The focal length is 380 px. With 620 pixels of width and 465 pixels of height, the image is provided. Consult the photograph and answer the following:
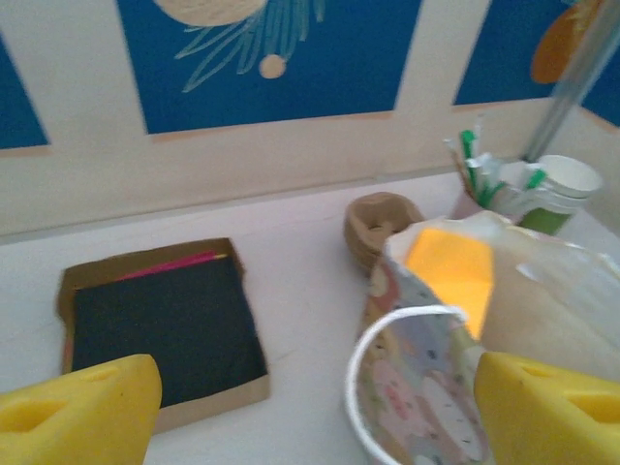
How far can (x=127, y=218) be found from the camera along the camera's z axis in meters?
0.626

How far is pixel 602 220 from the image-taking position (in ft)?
2.523

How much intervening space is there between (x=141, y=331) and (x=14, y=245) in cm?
26.8

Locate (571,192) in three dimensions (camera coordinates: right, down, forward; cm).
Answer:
(37.1, -5.6, 53.7)

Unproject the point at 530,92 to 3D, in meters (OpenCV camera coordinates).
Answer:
(0.446, -0.283, 0.765)

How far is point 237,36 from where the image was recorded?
1.666 feet

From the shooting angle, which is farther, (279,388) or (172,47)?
(172,47)

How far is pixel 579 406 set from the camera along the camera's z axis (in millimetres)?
69

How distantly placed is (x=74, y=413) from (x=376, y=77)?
2.112ft

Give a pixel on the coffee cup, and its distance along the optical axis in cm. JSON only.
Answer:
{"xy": [559, 184], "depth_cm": 53.8}

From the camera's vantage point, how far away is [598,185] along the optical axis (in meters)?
0.540

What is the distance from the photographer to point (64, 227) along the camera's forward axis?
1.972ft

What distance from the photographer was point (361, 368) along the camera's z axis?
330mm

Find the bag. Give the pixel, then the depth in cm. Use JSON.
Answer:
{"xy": [425, 388], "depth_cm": 24.4}

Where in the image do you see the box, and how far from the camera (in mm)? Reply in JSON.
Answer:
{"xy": [165, 325], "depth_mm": 462}

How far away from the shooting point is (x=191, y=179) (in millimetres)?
634

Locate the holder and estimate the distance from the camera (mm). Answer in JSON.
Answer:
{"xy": [380, 225], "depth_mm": 578}

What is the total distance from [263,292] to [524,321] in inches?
12.96

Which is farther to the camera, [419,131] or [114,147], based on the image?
[419,131]

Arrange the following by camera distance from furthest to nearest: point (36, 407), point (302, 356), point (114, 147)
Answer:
point (114, 147)
point (302, 356)
point (36, 407)

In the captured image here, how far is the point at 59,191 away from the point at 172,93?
23.0 cm

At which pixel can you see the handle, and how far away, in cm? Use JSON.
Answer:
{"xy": [424, 311], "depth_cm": 20.3}
